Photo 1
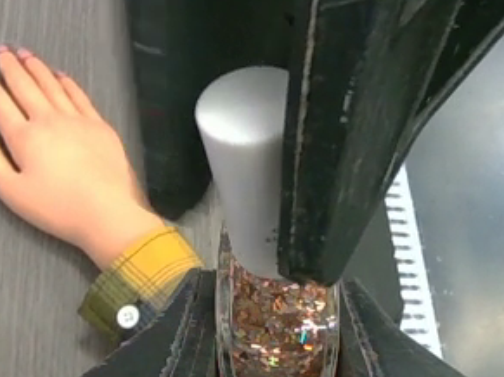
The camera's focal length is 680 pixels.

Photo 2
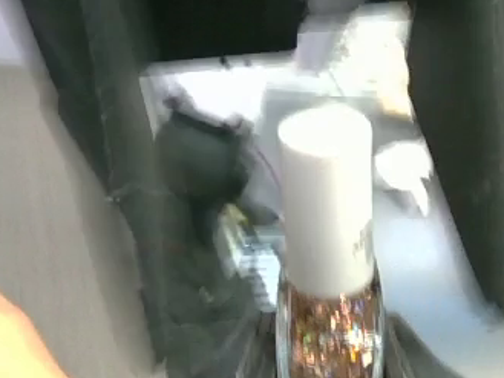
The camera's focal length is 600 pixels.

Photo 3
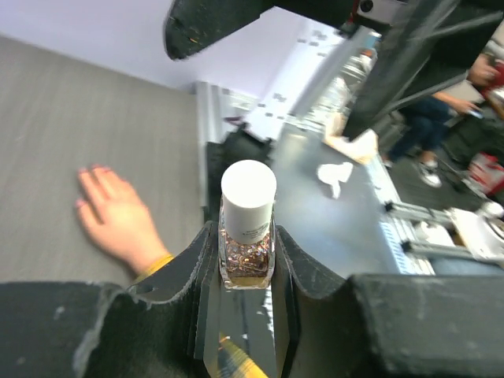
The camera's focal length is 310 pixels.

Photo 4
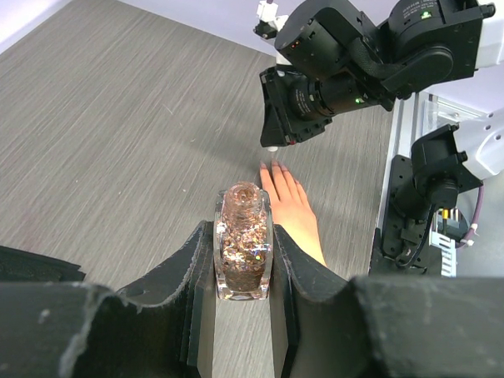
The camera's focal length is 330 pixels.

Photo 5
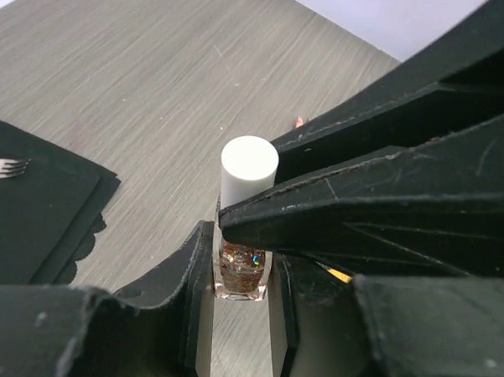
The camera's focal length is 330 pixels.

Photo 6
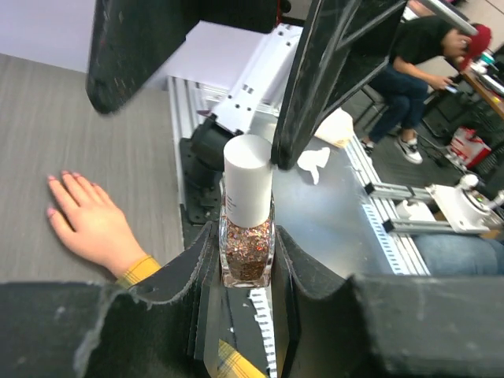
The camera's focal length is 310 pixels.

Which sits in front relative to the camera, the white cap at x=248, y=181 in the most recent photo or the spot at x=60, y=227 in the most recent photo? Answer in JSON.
{"value": "white cap at x=248, y=181 in the most recent photo"}
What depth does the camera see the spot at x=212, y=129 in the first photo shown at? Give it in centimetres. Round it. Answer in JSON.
{"value_cm": 9}
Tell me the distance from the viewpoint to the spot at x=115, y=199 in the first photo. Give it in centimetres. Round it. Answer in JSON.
{"value_cm": 43}
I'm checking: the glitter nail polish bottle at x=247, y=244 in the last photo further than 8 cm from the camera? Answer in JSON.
{"value": true}
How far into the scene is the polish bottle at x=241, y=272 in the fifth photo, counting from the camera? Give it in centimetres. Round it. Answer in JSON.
{"value_cm": 11}
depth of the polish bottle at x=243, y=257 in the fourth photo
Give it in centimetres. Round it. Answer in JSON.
{"value_cm": 11}
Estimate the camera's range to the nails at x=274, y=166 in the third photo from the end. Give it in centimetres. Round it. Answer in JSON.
{"value_cm": 51}
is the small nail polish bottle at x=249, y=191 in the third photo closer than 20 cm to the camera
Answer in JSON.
{"value": true}
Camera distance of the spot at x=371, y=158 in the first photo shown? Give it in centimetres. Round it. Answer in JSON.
{"value_cm": 9}
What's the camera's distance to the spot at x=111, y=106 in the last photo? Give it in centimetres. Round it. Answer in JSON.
{"value_cm": 11}
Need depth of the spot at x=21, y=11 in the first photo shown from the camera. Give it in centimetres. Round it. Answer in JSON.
{"value_cm": 53}
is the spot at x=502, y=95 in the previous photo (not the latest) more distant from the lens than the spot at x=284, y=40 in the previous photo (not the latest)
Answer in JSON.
{"value": false}
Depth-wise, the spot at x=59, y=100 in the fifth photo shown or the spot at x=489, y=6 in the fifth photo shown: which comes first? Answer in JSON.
{"value": "spot at x=489, y=6 in the fifth photo shown"}
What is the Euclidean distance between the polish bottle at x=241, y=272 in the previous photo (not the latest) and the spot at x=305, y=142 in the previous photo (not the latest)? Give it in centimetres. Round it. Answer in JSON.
{"value_cm": 5}
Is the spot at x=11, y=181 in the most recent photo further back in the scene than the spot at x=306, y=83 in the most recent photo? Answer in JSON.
{"value": true}
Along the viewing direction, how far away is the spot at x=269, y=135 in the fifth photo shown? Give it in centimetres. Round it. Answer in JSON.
{"value_cm": 52}
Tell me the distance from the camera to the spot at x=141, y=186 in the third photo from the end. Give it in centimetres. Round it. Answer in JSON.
{"value_cm": 47}
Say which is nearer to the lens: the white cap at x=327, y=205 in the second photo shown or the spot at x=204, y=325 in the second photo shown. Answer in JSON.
{"value": "white cap at x=327, y=205 in the second photo shown"}
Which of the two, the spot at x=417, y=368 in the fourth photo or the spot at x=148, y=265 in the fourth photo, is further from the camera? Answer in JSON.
{"value": "spot at x=148, y=265 in the fourth photo"}
